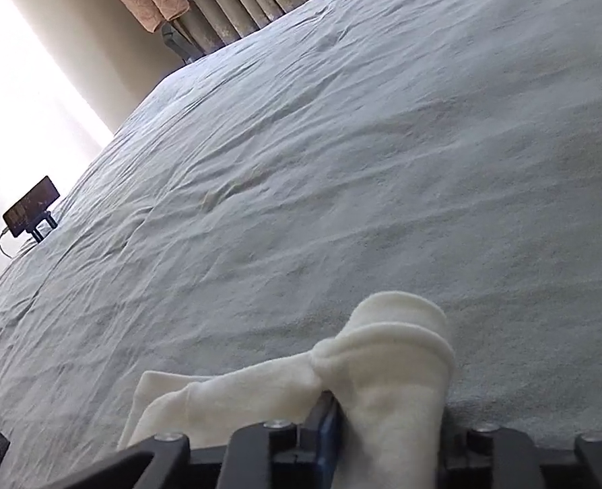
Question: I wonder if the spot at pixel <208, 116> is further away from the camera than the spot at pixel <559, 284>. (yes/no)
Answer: yes

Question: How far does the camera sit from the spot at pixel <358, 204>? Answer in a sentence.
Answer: In camera coordinates, the spot at pixel <358, 204> has a depth of 0.295 metres.

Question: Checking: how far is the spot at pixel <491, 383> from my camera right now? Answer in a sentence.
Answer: The camera sees the spot at pixel <491, 383> at a depth of 0.153 metres.

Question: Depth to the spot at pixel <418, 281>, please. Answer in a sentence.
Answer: The z-distance from the camera to the spot at pixel <418, 281> is 0.215 metres.

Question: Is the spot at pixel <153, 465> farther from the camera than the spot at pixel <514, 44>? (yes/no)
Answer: no

